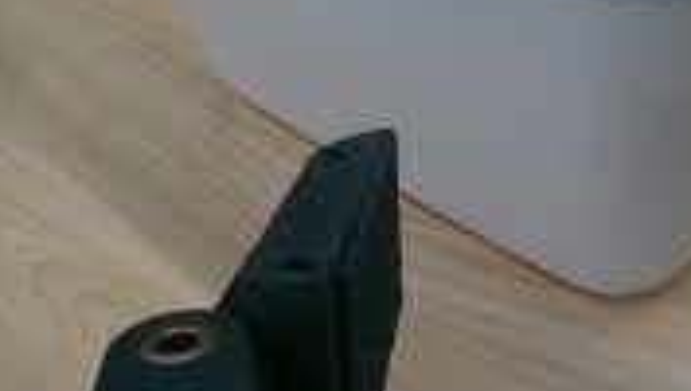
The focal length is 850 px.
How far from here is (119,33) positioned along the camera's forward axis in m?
0.46

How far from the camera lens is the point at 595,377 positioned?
0.28 m

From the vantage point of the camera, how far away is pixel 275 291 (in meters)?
0.07

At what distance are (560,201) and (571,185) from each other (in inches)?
0.49

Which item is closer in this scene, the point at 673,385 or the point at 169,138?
the point at 673,385

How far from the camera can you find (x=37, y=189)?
0.40 m

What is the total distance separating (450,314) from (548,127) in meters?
0.10

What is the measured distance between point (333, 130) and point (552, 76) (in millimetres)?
136

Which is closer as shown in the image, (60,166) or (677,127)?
(677,127)

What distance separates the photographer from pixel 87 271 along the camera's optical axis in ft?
1.19

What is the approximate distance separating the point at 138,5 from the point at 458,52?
27.4 cm

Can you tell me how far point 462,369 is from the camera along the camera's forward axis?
0.30m

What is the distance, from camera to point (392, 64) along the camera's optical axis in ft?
0.91

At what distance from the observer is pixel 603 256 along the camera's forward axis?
0.27 m

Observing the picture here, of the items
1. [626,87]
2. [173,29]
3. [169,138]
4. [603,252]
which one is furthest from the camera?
[173,29]

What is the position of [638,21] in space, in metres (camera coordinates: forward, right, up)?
(0.190, 0.069, 0.041)

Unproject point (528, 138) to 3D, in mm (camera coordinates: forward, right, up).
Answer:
(252, 56, 17)

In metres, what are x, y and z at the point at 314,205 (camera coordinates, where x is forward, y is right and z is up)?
(0.088, -0.003, -0.001)

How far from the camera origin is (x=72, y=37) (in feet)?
1.54

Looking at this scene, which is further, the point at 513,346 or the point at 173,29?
the point at 173,29

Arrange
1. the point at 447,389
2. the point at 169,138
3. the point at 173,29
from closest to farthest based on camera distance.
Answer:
the point at 447,389, the point at 169,138, the point at 173,29

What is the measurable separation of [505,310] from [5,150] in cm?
24.8

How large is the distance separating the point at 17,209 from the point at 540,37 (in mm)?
264
